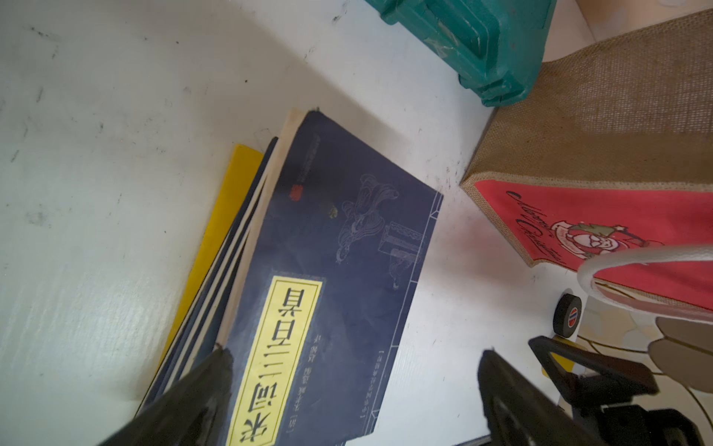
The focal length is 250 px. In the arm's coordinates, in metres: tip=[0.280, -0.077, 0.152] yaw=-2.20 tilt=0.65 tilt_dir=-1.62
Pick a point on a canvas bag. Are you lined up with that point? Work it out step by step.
Canvas bag: pixel (588, 177)
Where the gripper would land if it went straight down: (304, 307)
Error right in the image ≈ 0.245 m
Error up in the image ≈ 0.070 m
Image right, in the arm's axes = (cos(yaw), sin(yaw)) = (cos(-2.20), sin(-2.20)) = (-0.589, -0.808)
Image up, in the arm's axes = (-sin(yaw), cos(yaw)) = (0.808, -0.589)
Move = error right · image right + error up · image up = 0.245 · (-0.589, -0.808) + 0.070 · (0.808, -0.589) = (-0.088, -0.239) m
Goal = tip + move = (0.280, -0.077) + (-0.088, -0.239) = (0.192, -0.316) m
Length of the move = √((-0.088)² + (-0.239)²) = 0.255 m
Lined up (within 0.02 m)? 0.255 ≥ 0.02, so no
